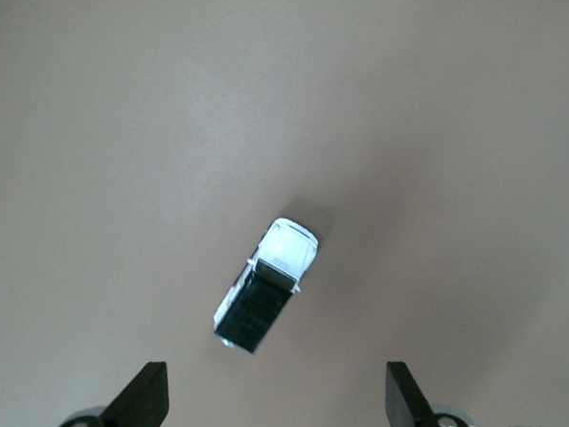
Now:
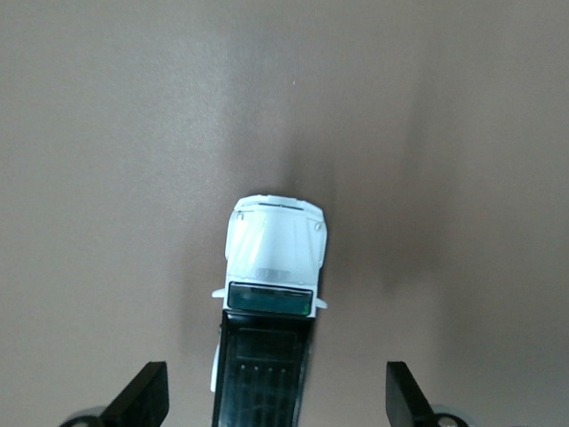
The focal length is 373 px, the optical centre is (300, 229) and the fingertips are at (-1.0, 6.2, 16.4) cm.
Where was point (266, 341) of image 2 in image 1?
[266, 293]
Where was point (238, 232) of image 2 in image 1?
[272, 235]
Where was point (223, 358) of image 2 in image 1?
[241, 292]
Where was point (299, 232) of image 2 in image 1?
[303, 248]
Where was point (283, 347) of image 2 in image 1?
[272, 300]
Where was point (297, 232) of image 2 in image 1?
[302, 248]
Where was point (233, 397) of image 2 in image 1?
[236, 314]
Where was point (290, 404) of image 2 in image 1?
[262, 330]
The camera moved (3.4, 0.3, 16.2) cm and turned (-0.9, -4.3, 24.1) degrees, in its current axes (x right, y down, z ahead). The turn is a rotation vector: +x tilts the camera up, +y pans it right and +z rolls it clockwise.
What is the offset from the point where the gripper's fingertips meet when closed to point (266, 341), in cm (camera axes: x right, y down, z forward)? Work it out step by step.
Same point in image 1: (266, 293)
Lens distortion: small
With the camera's turn undone = (266, 293) rotated by (0.9, 4.3, -24.1) degrees = (321, 290)
Disparity in x = 321 − 266 = 55 px
Pixels from centre = 321 − 300 = 21 px
Depth = (focal length × move right − pixels from centre × move ahead) / disparity = (373 × 3.4 − 21 × 16.2) / 55 = (1268.2 − 340.2) / 55 = 928 / 55 = 16.9 cm
Right of the camera = (x − centre x) × depth / focal length = (266 − 300) × 16.9 / 373 = -1.5 cm
Down from the camera = (y − centre y) × depth / focal length = (341 − 229) × 16.9 / 373 = 5.1 cm
Offset = (right, down, depth) − fingertips = (-1.5, 5.1, 16.9) − (-1.0, 6.2, 16.4) = (-0.5, -1.1, 0.5) cm
Would closing now pinch that exact spot? maybe
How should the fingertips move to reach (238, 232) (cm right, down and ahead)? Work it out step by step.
Same point in image 1: (272, 235)
Lens distortion: small
With the camera's turn undone = (272, 235) rotated by (0.9, 4.3, -24.1) degrees = (303, 234)
Disparity in x = 303 − 238 = 65 px
Pixels from centre = 303 − 300 = 3 px
Depth = (focal length × move right − pixels from centre × move ahead) / disparity = (373 × 3.4 − 3 × 16.2) / 65 = (1268.2 − 48.6) / 65 = 1219.6 / 65 = 18.8 cm
Right of the camera = (x − centre x) × depth / focal length = (238 − 300) × 18.8 / 373 = -3.1 cm
Down from the camera = (y − centre y) × depth / focal length = (232 − 229) × 18.8 / 373 = 0.2 cm
Offset = (right, down, depth) − fingertips = (-3.1, 0.2, 18.8) − (-1.0, 6.2, 16.4) = (-2.1, -6.0, 2.4) cm
Would closing now pinch that exact spot? no
